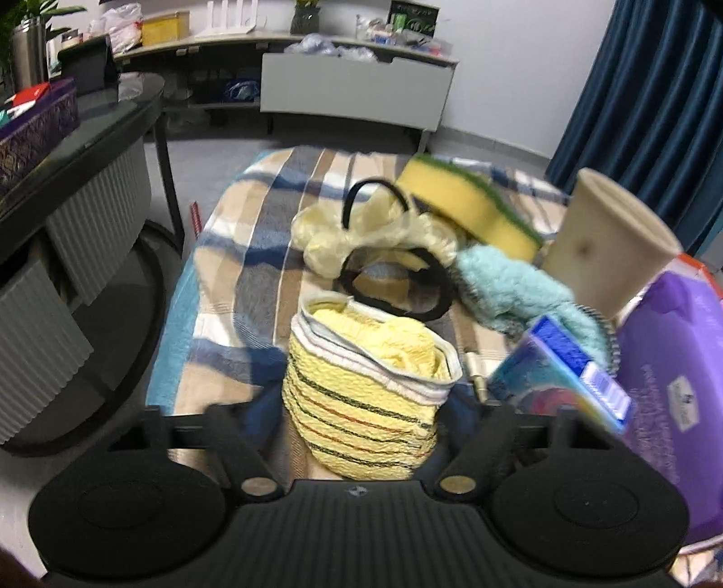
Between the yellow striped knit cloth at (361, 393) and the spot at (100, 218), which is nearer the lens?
It looks like the yellow striped knit cloth at (361, 393) is nearer.

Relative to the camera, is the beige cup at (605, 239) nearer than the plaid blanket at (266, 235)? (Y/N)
Y.

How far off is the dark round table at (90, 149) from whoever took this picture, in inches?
9 inches.

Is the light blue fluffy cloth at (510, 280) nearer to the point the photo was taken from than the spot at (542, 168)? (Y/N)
Y.

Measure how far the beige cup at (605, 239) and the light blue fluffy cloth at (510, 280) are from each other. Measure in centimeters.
Roughly 6 centimeters.

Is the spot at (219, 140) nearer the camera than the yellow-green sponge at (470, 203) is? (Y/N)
N.

